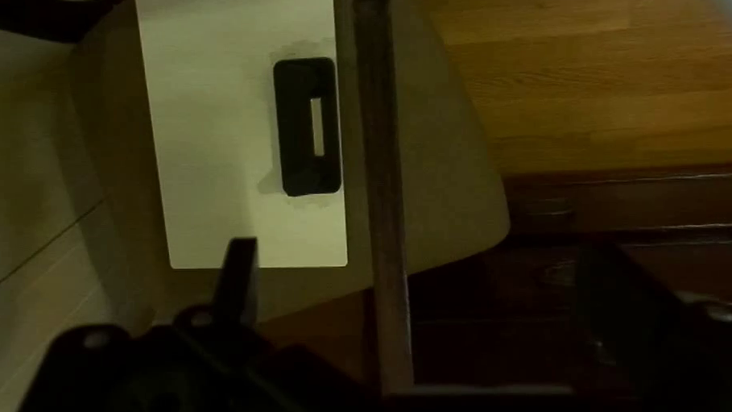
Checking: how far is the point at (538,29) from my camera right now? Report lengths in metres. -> The camera sees the point at (538,29) at a depth of 1.021 metres.
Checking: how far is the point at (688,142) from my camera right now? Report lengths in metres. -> The camera sees the point at (688,142) at a depth of 1.091 metres.
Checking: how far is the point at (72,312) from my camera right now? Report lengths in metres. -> The camera sees the point at (72,312) at a depth of 0.817 metres.
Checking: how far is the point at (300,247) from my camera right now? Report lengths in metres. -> The camera sees the point at (300,247) at a depth of 0.635 metres.
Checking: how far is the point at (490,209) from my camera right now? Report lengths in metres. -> The camera sees the point at (490,209) at a depth of 0.636 metres.
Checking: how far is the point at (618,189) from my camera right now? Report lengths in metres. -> The camera sees the point at (618,189) at a depth of 0.923 metres.
